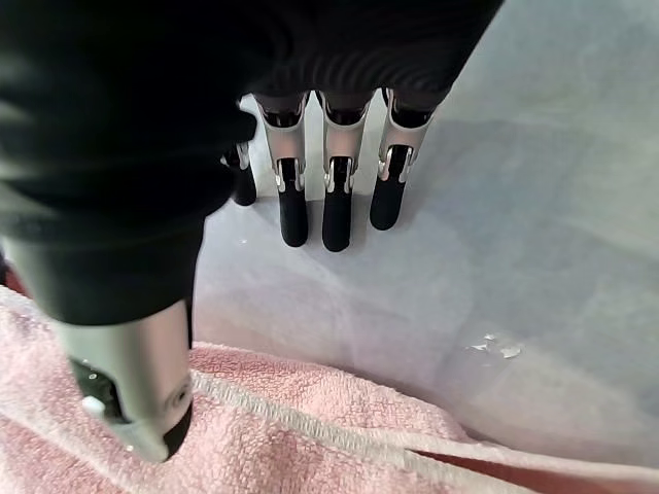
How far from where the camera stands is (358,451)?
0.16m

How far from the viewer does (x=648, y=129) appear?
15.4cm

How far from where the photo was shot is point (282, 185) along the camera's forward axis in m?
0.17

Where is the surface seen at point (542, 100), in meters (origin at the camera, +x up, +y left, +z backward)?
(0.081, -0.115, -0.163)

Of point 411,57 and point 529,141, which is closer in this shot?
point 411,57

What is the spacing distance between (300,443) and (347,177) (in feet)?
0.43

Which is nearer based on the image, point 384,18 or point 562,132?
point 384,18

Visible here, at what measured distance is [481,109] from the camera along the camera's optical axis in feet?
0.57

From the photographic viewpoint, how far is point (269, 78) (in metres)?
0.07

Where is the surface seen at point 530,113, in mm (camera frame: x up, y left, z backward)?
(76, -112, -167)

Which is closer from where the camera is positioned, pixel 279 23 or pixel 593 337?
pixel 279 23

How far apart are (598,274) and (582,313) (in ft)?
0.08

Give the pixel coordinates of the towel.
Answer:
(308,422)

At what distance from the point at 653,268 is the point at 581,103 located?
98 mm

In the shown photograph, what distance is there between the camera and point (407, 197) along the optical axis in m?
0.20

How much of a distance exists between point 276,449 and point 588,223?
0.20m

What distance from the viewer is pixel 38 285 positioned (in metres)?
0.06

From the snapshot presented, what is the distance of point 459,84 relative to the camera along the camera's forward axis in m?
0.17
